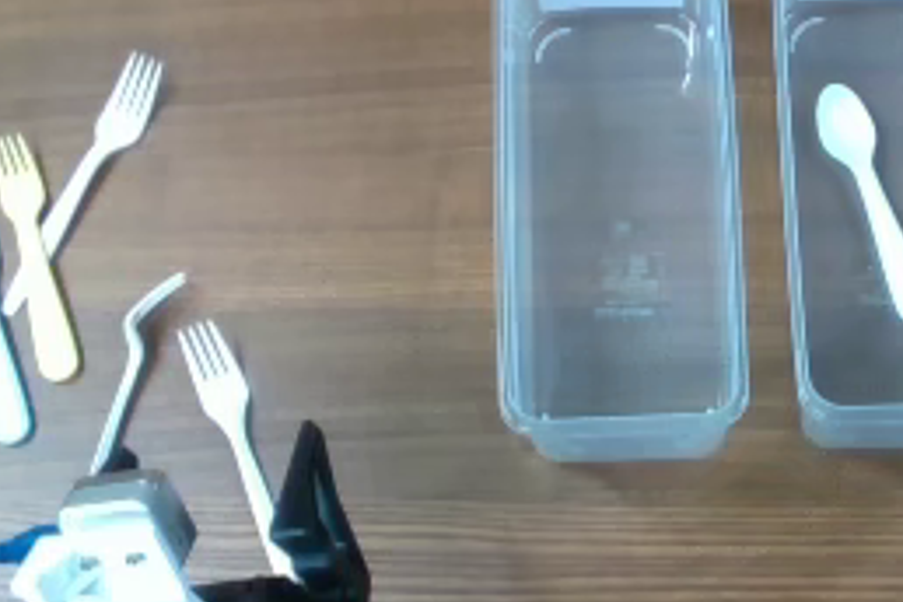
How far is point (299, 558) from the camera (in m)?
0.711
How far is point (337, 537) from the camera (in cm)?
74.6
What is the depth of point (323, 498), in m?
0.750
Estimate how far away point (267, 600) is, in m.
0.685
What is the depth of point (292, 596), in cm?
73.3
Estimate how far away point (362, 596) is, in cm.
73.5
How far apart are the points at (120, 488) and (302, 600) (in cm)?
11.8
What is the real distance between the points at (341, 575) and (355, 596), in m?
0.025
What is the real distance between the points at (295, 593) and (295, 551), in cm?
3.6
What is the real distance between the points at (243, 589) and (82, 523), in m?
0.100
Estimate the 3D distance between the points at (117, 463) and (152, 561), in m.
0.083
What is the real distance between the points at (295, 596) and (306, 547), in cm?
4.1
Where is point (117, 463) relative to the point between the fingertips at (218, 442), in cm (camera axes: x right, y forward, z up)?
-4.8, -0.3, -1.0
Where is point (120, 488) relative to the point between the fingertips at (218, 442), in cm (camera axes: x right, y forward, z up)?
-4.8, 0.4, -2.2
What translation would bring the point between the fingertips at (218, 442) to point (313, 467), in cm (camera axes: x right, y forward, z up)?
5.3, -3.3, -1.0
